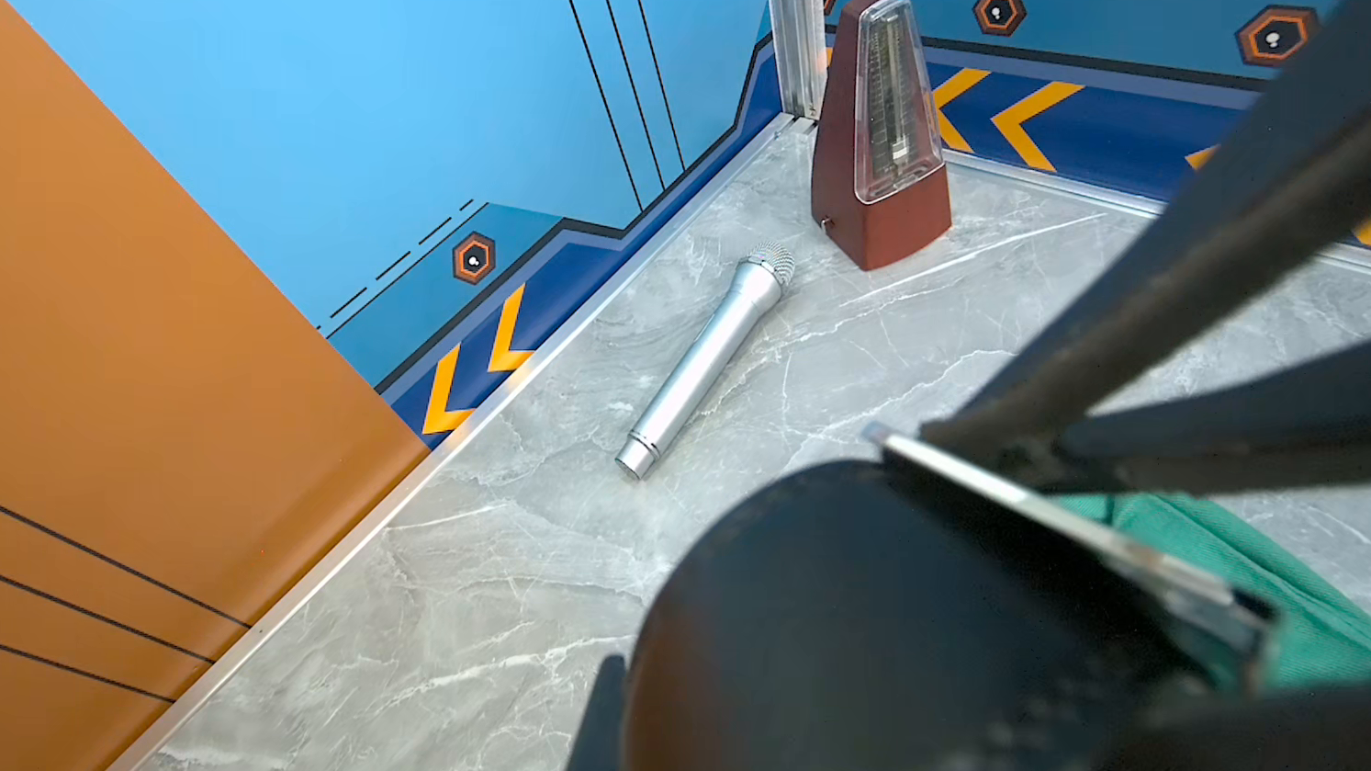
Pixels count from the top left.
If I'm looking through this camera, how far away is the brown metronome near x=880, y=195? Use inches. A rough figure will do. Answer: Estimated at 21 in.
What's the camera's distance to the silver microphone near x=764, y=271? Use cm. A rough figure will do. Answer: About 54 cm.
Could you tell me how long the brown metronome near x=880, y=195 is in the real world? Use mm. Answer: Estimated 206 mm.
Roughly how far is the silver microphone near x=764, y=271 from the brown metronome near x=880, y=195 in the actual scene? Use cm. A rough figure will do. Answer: It comes to 11 cm.
